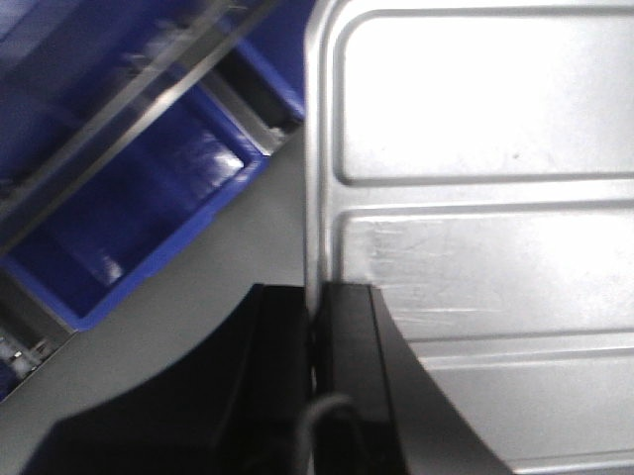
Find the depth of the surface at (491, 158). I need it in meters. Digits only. 0.124
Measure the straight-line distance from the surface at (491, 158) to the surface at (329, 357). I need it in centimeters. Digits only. 7.1
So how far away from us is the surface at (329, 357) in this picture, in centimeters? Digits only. 8.3
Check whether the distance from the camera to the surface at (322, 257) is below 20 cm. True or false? true
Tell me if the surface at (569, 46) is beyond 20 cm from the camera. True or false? false
